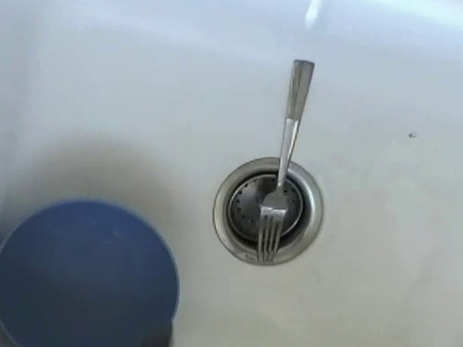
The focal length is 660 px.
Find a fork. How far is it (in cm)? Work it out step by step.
Position in the image: (272, 209)
Endpoints: (261, 262), (308, 60)
Span in pixels = √((308 − 261)² + (262 − 60)²) = 207 px
Physical span ≈ 20.6 cm
Distance from the camera = focal length × physical span / span in pixels = 660 × 20.6 / 207 = 65.7 cm
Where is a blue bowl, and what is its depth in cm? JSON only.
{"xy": [82, 282], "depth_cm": 61.8}
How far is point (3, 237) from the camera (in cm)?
59.9
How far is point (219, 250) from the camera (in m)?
0.689
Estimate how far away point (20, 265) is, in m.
0.596
